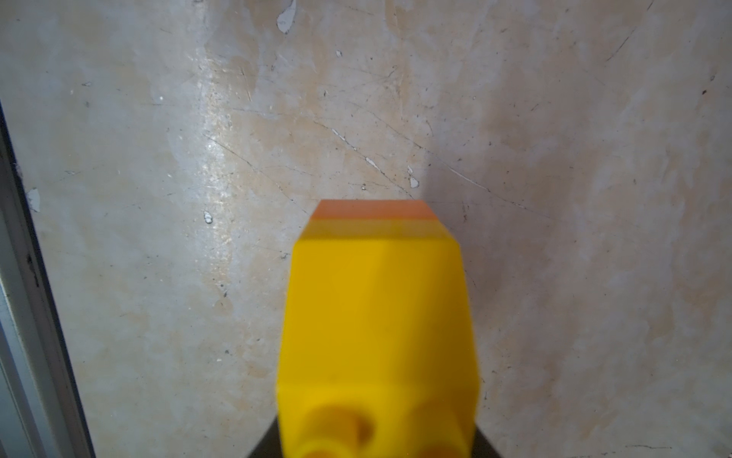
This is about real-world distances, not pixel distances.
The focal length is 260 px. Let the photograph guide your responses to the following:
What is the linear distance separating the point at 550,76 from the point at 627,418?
0.347 meters

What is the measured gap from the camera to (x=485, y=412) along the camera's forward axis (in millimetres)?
254

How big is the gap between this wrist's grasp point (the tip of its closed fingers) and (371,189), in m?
0.113

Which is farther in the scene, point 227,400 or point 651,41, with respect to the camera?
point 227,400

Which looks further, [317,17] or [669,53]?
[669,53]

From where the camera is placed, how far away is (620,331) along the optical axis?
0.242m

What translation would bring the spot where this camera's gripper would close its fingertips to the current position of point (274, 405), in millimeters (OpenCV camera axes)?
(-84, 99, 132)

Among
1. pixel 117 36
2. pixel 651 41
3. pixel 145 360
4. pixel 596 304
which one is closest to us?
pixel 117 36

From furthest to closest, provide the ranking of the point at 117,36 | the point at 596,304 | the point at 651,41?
the point at 596,304, the point at 651,41, the point at 117,36

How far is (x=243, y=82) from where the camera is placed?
0.155 m

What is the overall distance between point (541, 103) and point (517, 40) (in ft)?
0.136

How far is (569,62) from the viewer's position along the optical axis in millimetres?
170

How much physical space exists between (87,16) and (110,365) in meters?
0.221

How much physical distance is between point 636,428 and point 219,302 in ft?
1.475

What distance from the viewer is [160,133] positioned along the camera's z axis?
15.9 centimetres

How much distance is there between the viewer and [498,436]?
10.46 inches

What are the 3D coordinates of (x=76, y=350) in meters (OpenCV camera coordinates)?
(-0.220, 0.089, 0.193)

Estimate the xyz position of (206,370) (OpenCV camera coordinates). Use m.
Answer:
(-0.133, 0.111, 0.210)

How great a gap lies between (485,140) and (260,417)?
28.5 centimetres

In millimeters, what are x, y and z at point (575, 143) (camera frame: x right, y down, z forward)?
(150, -55, 186)

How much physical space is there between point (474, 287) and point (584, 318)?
0.115 m

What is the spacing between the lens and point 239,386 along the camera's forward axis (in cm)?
21.8

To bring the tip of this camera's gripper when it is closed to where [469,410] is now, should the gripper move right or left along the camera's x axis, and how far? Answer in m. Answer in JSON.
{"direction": "right", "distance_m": 0.019}

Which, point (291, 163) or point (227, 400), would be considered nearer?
point (291, 163)

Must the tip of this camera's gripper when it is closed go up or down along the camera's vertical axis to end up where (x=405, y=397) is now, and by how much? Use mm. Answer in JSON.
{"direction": "up", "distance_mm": 20}

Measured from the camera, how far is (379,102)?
0.543 feet

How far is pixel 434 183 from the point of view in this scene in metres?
0.184
